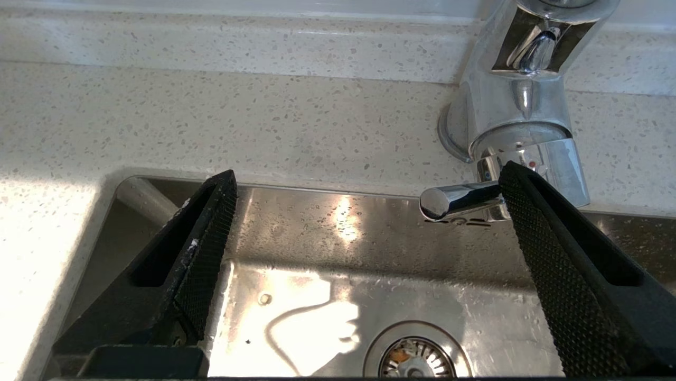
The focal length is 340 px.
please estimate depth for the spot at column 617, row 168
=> 8.8 inches
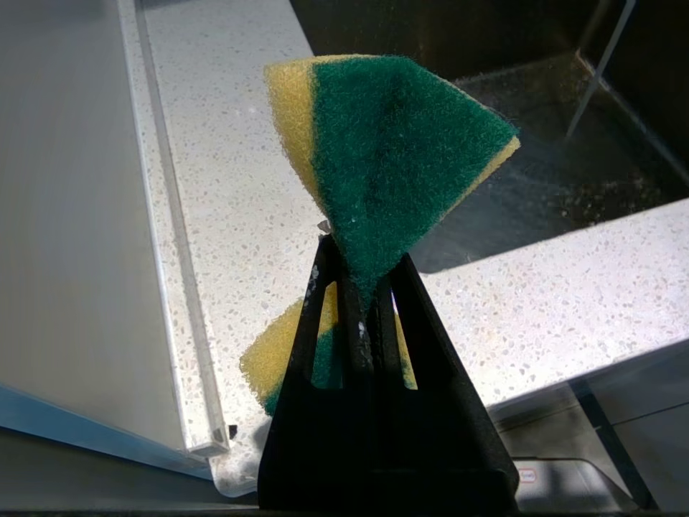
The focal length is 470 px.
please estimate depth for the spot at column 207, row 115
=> 16.1 inches
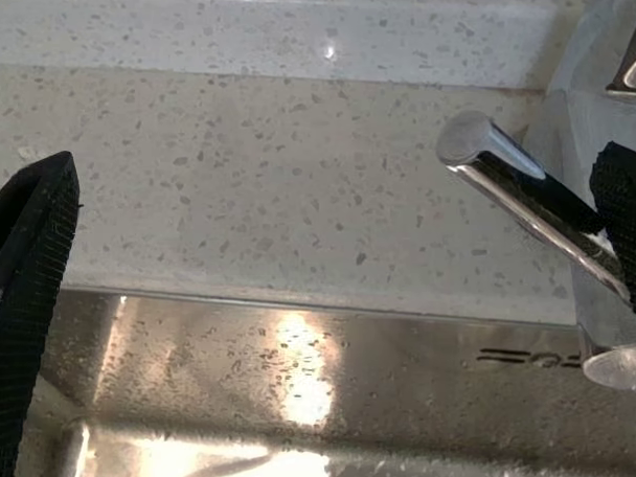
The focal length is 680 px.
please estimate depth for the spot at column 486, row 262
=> 9.2 inches
